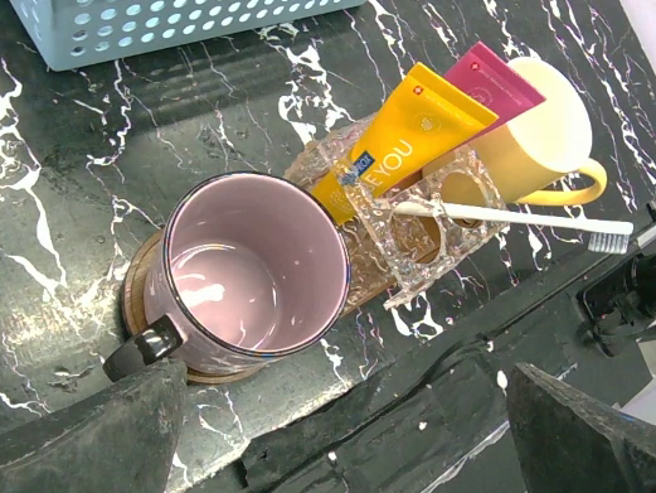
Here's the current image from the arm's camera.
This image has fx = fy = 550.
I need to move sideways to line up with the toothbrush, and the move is 15.0 cm right.
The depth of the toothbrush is 30.8 cm.
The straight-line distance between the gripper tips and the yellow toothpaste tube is 15.3 cm.
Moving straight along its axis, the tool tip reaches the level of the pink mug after 13.3 cm.
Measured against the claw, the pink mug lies left.
